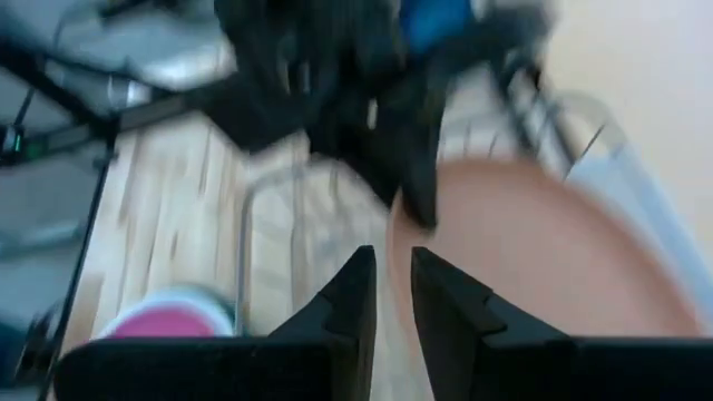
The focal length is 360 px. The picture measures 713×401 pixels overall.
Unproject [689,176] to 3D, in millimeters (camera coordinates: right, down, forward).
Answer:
(392, -30, 425)

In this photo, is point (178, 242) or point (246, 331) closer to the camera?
point (246, 331)

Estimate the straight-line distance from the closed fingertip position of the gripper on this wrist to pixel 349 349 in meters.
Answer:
0.06

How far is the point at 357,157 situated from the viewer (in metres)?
0.20

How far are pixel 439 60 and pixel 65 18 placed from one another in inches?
42.48

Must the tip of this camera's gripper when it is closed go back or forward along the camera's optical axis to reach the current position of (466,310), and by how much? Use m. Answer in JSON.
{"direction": "back", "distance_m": 0.042}

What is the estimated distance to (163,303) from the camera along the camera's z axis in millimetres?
463

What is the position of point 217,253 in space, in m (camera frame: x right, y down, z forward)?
(-0.217, 0.079, 0.549)

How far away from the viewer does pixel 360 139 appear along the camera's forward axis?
192mm

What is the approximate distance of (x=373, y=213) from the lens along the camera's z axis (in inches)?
20.08

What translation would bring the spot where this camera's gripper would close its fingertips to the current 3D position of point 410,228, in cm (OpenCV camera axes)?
(1.8, -0.3, 9.7)

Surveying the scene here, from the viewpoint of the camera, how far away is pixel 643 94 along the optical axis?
486 millimetres

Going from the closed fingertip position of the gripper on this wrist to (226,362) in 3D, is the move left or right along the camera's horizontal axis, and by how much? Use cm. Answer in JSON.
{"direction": "left", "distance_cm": 2.4}

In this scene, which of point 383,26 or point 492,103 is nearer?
point 383,26

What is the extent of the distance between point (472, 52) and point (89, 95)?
2.657 ft

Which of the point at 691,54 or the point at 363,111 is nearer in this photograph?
the point at 363,111

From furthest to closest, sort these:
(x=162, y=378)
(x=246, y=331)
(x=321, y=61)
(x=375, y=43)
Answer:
(x=246, y=331) > (x=375, y=43) > (x=321, y=61) > (x=162, y=378)

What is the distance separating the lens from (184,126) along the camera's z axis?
701 millimetres

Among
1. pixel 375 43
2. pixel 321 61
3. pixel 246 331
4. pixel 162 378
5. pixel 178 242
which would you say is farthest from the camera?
pixel 178 242

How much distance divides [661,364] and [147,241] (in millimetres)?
682

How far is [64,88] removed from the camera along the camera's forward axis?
25.01 inches

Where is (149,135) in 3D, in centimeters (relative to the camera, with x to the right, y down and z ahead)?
(-42.1, -13.3, 71.7)

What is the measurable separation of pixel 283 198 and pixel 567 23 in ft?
1.74

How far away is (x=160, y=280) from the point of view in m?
0.55

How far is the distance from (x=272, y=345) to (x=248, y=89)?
11.3 centimetres

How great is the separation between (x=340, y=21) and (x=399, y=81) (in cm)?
3.8

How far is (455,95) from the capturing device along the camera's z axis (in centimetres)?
56.2
